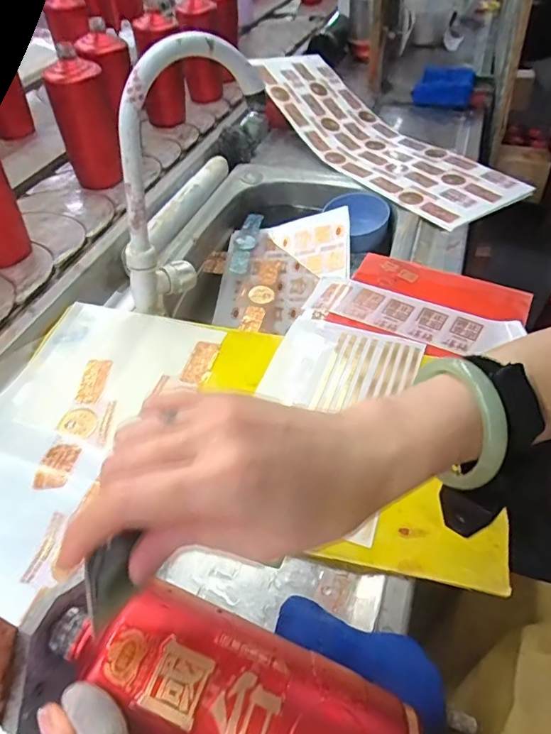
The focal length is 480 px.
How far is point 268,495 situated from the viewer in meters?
0.195

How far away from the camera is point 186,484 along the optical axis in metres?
0.187

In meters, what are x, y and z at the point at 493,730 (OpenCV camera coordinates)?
(0.157, 0.262, 0.350)

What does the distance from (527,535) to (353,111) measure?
0.885m

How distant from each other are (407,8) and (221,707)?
1.669 meters

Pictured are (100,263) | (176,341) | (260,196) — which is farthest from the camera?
(260,196)

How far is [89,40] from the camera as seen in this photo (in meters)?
0.782

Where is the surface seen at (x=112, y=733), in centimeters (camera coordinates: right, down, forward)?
(-7.1, 15.9, 21.0)

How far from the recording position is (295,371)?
53.9 cm

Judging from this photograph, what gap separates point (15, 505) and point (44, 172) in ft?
2.050

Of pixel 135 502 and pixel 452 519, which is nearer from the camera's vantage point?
pixel 135 502

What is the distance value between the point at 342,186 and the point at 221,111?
35.4 centimetres

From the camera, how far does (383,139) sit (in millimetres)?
968

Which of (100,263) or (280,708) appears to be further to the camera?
(100,263)

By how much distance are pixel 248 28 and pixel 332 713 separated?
1707mm

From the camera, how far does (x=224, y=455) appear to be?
0.191 metres

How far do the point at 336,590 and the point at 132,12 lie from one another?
1372 mm

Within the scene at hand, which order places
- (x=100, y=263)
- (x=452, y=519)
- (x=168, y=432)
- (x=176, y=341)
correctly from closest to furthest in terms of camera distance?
1. (x=168, y=432)
2. (x=452, y=519)
3. (x=176, y=341)
4. (x=100, y=263)

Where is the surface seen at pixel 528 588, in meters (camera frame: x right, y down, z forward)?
(0.245, 0.215, 0.469)

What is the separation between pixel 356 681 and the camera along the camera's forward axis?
0.265 meters

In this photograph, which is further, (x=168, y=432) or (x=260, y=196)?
(x=260, y=196)

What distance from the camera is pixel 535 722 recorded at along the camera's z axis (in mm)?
302

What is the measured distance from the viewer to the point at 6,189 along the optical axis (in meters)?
0.626
